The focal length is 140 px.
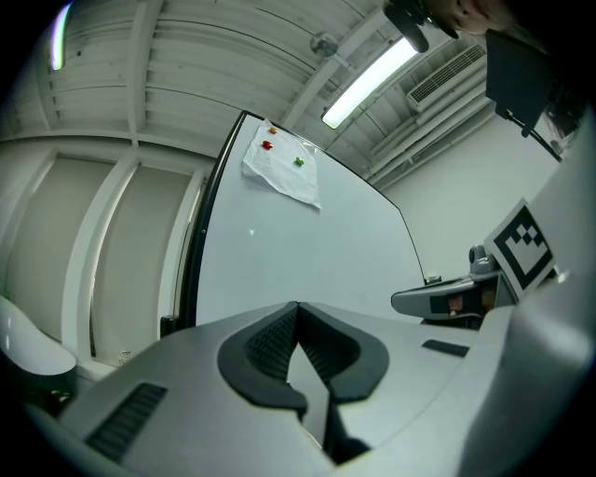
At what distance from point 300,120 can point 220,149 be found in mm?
1029

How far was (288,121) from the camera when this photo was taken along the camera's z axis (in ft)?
3.975

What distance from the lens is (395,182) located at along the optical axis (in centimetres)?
198.7

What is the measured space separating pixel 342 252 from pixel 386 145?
212.6cm

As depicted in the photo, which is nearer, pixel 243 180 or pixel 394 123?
pixel 243 180

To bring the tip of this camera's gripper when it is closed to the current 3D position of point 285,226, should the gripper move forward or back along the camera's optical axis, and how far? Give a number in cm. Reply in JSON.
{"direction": "forward", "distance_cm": 15.5}

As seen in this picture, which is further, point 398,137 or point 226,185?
point 398,137

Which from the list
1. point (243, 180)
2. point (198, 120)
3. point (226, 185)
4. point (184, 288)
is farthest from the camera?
point (198, 120)

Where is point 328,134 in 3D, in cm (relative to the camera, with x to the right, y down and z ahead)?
(39.4, -132.8, 155.9)

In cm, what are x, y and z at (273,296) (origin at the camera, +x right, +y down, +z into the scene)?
(-3.7, 8.9, 19.9)

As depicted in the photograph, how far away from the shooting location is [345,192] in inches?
18.88

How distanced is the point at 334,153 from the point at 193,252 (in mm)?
2176

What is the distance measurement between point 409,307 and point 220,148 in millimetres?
2068

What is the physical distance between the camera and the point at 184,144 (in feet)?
3.928

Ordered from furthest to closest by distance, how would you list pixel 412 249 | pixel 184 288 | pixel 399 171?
pixel 399 171, pixel 412 249, pixel 184 288

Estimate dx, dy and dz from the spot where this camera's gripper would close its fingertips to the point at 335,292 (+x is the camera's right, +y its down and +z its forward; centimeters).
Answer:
(6.9, 5.9, 16.1)

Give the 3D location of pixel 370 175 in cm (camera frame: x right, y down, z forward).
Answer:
(101.0, -86.1, 174.4)

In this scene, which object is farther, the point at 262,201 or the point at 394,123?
the point at 394,123

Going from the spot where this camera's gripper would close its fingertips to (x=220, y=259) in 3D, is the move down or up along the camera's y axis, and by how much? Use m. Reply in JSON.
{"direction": "up", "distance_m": 0.023}

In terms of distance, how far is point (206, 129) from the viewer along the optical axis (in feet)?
4.114

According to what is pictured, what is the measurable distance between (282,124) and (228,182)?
149.9 cm

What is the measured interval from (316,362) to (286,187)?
0.308m

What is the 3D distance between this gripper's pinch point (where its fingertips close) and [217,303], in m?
0.123

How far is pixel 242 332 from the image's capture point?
2.42 inches

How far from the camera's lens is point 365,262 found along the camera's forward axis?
1.239 feet

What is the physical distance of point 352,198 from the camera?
19.37 inches

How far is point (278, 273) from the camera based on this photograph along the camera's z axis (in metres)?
0.220
